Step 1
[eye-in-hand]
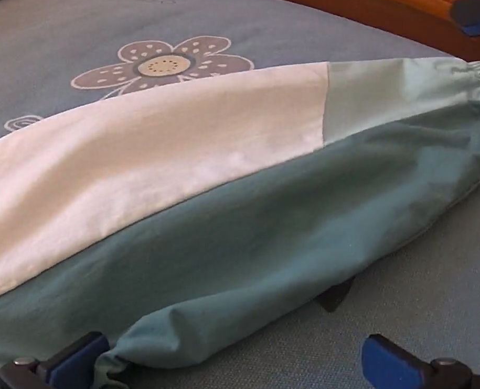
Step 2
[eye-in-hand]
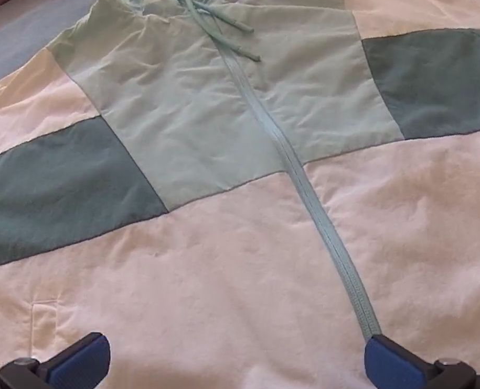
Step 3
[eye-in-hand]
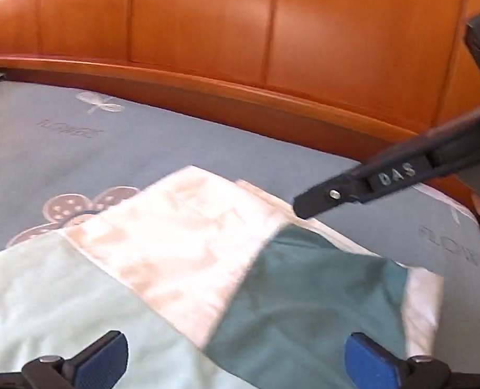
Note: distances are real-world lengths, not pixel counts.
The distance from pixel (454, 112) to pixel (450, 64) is 3 inches.
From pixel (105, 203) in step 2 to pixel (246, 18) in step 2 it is 9 inches.
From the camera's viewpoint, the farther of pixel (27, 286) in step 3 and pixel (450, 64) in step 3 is pixel (450, 64) in step 3.
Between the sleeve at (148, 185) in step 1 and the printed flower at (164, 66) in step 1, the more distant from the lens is the printed flower.
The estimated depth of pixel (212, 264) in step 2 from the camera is 8 inches.
